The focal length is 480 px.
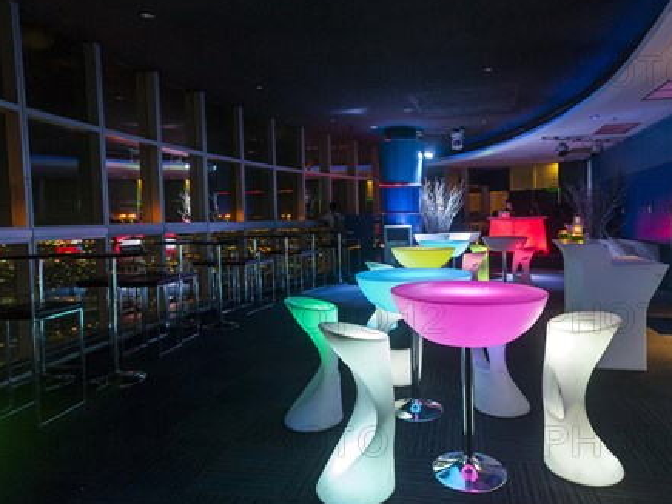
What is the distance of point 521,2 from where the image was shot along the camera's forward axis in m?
3.57

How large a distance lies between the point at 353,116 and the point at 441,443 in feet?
20.9

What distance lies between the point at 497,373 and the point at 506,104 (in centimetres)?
571

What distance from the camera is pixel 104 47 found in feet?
15.7

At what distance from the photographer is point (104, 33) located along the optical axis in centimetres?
441

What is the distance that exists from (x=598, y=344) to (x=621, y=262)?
162cm

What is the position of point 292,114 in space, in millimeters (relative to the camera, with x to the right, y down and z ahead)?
(-685, -2221, 7813)

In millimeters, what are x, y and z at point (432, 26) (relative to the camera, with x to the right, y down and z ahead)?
(849, -1971, 4082)

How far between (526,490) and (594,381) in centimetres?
154

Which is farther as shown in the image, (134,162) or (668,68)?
(134,162)

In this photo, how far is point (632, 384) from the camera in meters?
3.12

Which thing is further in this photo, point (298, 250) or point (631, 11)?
point (298, 250)

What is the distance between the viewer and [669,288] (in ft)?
22.3

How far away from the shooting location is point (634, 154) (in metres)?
8.65

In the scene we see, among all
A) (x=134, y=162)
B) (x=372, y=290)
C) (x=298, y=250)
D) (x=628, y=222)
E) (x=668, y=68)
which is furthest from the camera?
(x=134, y=162)

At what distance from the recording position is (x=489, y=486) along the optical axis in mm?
2051

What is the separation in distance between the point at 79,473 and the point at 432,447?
1678mm

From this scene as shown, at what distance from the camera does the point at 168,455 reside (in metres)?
2.53

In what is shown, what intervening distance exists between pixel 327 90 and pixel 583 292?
13.6 ft

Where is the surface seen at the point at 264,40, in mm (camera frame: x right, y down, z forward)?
(-650, -1962, 4493)

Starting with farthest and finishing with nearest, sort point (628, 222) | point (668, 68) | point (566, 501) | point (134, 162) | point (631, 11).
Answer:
point (134, 162)
point (628, 222)
point (668, 68)
point (631, 11)
point (566, 501)

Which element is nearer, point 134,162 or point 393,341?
point 393,341

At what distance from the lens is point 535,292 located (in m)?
2.00
